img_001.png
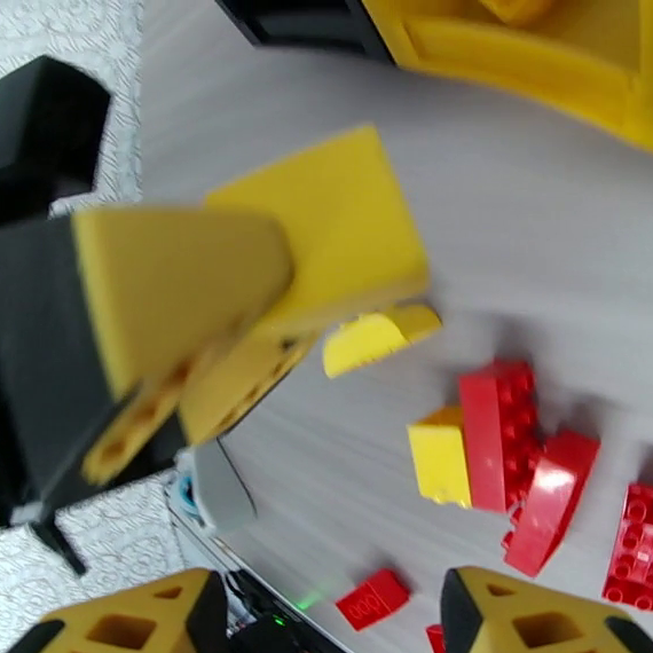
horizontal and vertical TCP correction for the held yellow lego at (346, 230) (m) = 0.001 to the left; 0.064 up
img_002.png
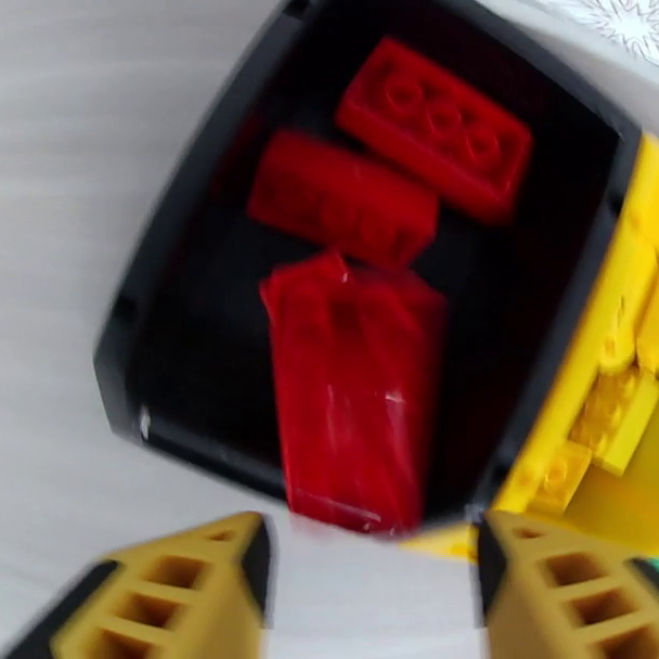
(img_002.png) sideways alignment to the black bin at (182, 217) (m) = 0.043 to the left
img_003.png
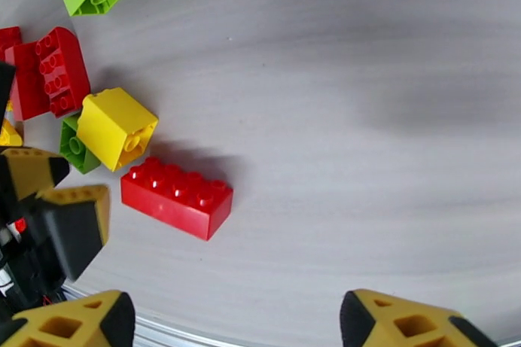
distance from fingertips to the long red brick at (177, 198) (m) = 0.095
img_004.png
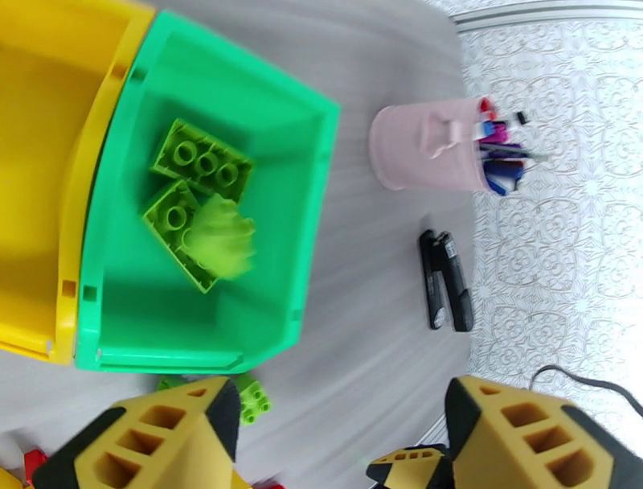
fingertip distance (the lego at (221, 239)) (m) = 0.116
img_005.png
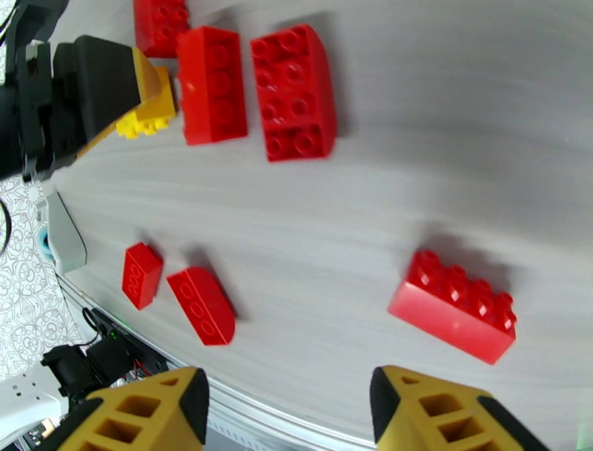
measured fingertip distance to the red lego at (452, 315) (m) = 0.071
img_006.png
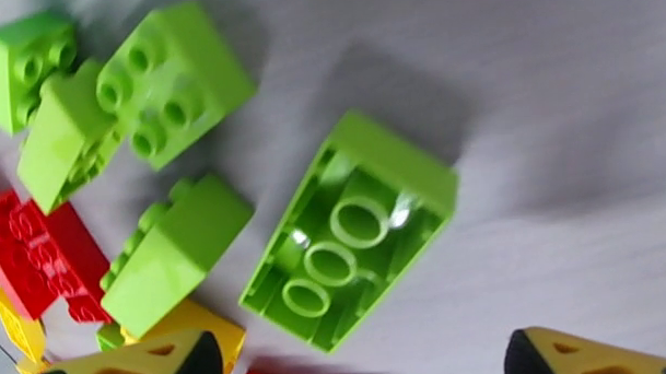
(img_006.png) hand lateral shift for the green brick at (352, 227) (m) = 0.006 to the left
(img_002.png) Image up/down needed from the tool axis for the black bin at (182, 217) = up
